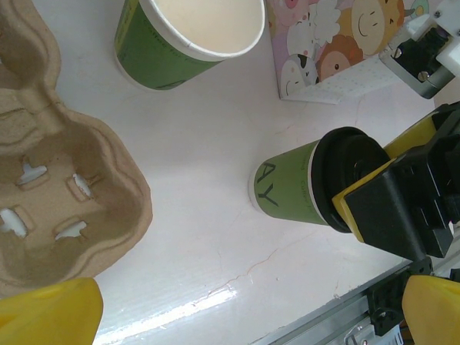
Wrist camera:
So in this frame, is the gripper off to the left or the right of the brown pulp cup carrier at (54, 188)?

right

If the cartoon-printed card at (338, 41) were slid to the brown pulp cup carrier at (54, 188), which way would it move in the image, down or up?

down

Judging by the photo, is the brown pulp cup carrier at (54, 188) more to the left or more to the right than the cartoon-printed card at (338, 41)?

left

